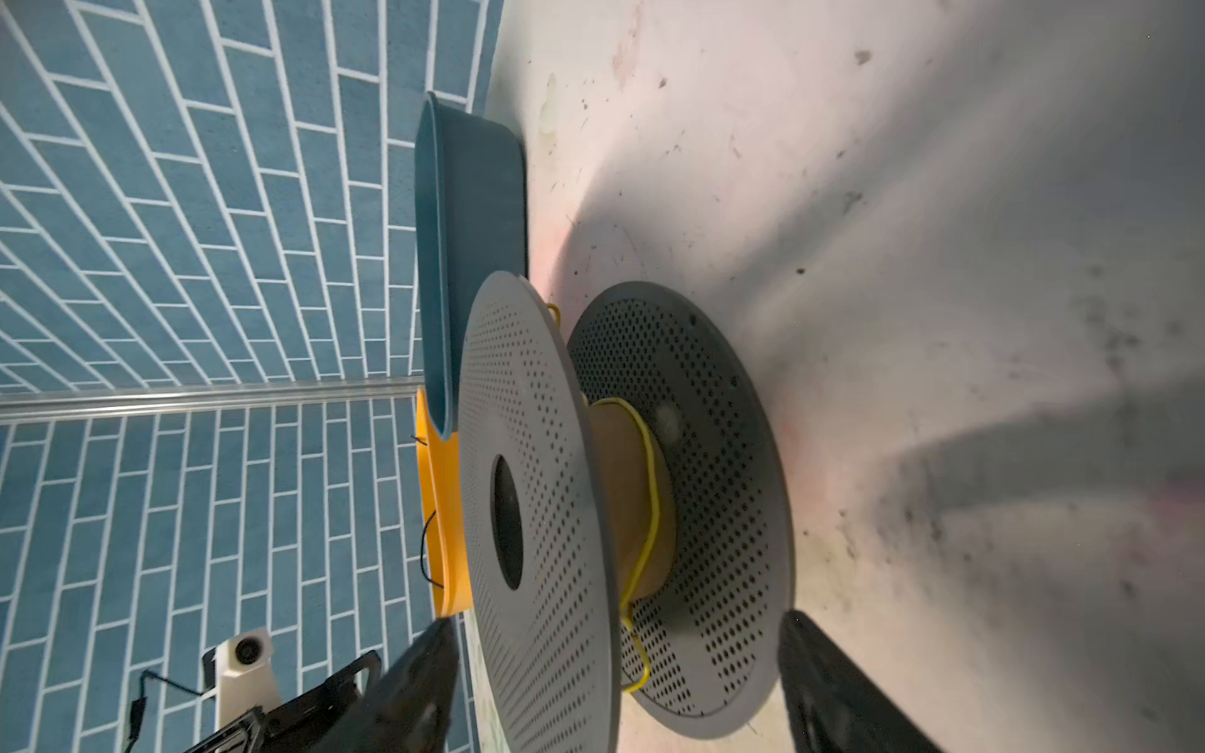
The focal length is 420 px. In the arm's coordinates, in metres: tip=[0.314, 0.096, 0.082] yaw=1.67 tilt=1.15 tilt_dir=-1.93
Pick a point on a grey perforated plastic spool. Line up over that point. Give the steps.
Grey perforated plastic spool: pixel (650, 354)
Spot straight below the gripper: (818, 569)
Error right in the image: about -0.080 m
Error up in the image: about 0.062 m
Image right, in the arm's axes = (cos(yaw), sin(yaw)) = (cos(1.67), sin(1.67)) = (-0.099, 0.995)
Image up, in the arm's axes = (-sin(yaw), cos(yaw)) = (-0.995, -0.099)
Move = error right * image right + error up * image up = -0.080 * (-0.099, 0.995) + 0.062 * (-0.995, -0.099) = (-0.054, -0.086) m
New position = tip + move = (0.314, 0.096) + (-0.054, -0.086) = (0.260, 0.010) m
Length of the move = sqrt((-0.054)^2 + (-0.086)^2) = 0.102 m
Lined up before the move (within 0.02 m)? 0.102 >= 0.02, so no
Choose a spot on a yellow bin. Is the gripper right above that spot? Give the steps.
Yellow bin: pixel (437, 453)
Spot straight below the gripper: (818, 569)
Error right in the image: about -0.396 m
Error up in the image: about -0.026 m (as if seen from straight overhead; perspective puts the point's pixel above the landing spot)
Image right, in the arm's axes = (cos(yaw), sin(yaw)) = (cos(1.67), sin(1.67)) = (-0.099, 0.995)
Image up, in the arm's axes = (-sin(yaw), cos(yaw)) = (-0.995, -0.099)
Move = error right * image right + error up * image up = -0.396 * (-0.099, 0.995) + (-0.026) * (-0.995, -0.099) = (0.065, -0.391) m
New position = tip + move = (0.314, 0.096) + (0.065, -0.391) = (0.379, -0.295) m
Length of the move = sqrt(0.065^2 + (-0.391)^2) = 0.396 m
Lined up (within 0.02 m)? 0.396 >= 0.02, so no
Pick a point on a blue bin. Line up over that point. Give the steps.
Blue bin: pixel (471, 184)
Spot straight below the gripper: (818, 569)
Error right in the image: about -0.233 m
Error up in the image: about 0.178 m
Image right, in the arm's axes = (cos(yaw), sin(yaw)) = (cos(1.67), sin(1.67)) = (-0.099, 0.995)
Image up, in the arm's axes = (-sin(yaw), cos(yaw)) = (-0.995, -0.099)
Move = error right * image right + error up * image up = -0.233 * (-0.099, 0.995) + 0.178 * (-0.995, -0.099) = (-0.154, -0.249) m
New position = tip + move = (0.314, 0.096) + (-0.154, -0.249) = (0.160, -0.153) m
Length of the move = sqrt((-0.154)^2 + (-0.249)^2) = 0.293 m
Lined up before the move (within 0.02 m)? 0.293 >= 0.02, so no
